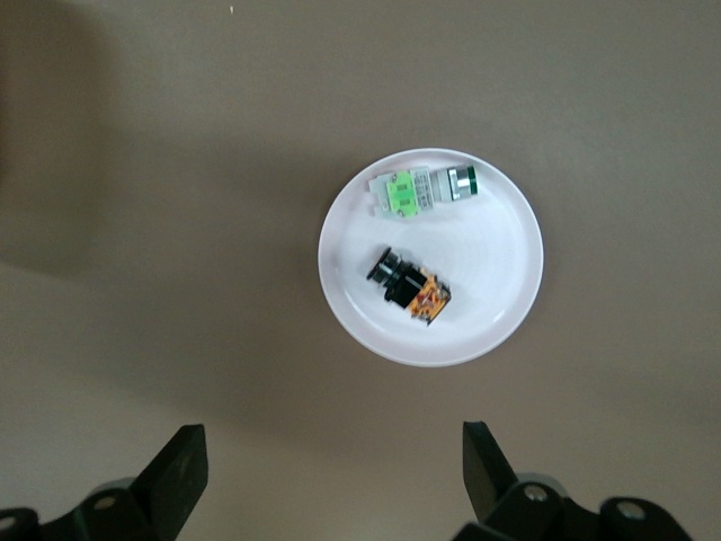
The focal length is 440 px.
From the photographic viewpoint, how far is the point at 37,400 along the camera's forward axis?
0.488 m

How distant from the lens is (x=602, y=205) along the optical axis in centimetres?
34.3

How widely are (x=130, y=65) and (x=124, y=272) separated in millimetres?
190

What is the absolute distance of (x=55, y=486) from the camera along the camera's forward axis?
516 millimetres

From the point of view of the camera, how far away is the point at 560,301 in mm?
367

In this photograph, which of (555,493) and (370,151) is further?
(370,151)

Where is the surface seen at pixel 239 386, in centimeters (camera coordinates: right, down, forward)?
(-12.5, 11.5, 43.9)

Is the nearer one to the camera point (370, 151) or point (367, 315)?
point (370, 151)

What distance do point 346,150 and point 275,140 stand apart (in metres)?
0.062

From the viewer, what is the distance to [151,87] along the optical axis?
0.378 metres

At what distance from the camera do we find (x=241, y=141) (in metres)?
0.377

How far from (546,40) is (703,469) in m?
0.388

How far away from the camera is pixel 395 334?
0.392 metres

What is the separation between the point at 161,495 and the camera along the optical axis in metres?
0.117

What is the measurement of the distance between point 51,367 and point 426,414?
40.7 cm

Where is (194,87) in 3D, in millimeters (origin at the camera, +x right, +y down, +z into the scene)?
(-145, -159, 372)

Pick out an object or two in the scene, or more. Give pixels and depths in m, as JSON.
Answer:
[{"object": "pale round plate", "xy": [498, 262], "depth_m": 0.362}, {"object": "orange switch", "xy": [408, 287], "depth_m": 0.355}]

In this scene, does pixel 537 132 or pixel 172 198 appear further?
pixel 172 198
